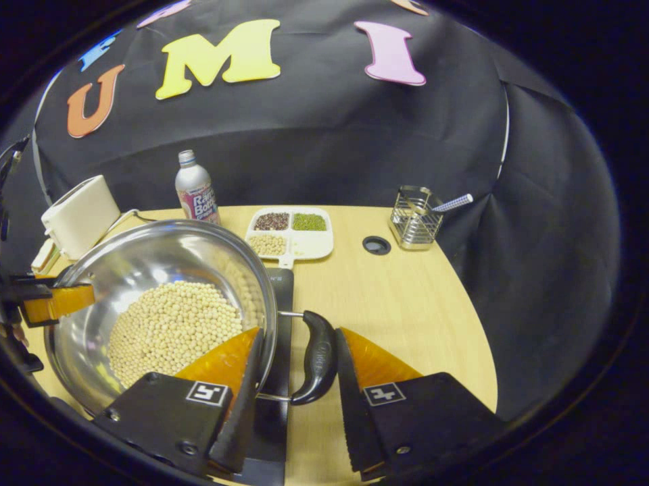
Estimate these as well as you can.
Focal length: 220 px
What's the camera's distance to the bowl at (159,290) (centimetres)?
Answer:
19.5
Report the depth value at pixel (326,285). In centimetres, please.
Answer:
30.1
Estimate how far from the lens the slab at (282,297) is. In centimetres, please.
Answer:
23.6
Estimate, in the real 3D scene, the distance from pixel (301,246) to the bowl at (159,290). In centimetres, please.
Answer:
23.1
